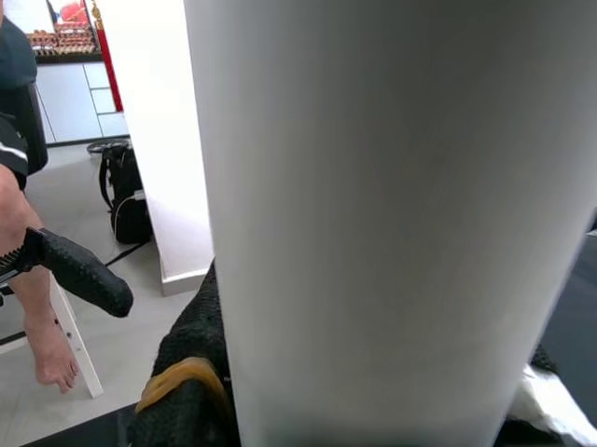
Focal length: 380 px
**Question:** What's the distance from my viewpoint to point (264, 47)? In millimeters, please.
**Answer:** The scene depth at point (264, 47) is 42mm.

**Question:** Camera distance of point (406, 358)? In millimeters, please.
**Answer:** The z-distance from the camera to point (406, 358) is 52mm.

**Question:** For this photo, is point (539, 22) or point (235, 281) closer to the camera?
**Answer:** Looking at point (539, 22) and point (235, 281), what sits nearer the lens is point (539, 22).

**Question:** Determine the distance from point (374, 304) to point (539, 22). In millimeters, please.
**Answer:** The direct distance between point (374, 304) and point (539, 22) works out to 36mm.

